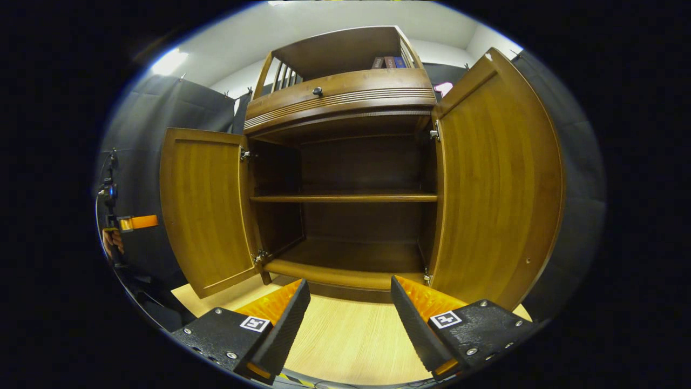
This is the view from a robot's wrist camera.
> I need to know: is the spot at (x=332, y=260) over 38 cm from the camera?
yep
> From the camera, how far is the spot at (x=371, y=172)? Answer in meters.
0.69 m
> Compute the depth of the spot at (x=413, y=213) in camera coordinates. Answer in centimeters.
70 cm
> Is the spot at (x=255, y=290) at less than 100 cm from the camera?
yep
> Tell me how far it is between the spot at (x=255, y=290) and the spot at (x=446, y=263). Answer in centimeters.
63 cm
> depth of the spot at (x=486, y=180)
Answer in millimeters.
165 mm
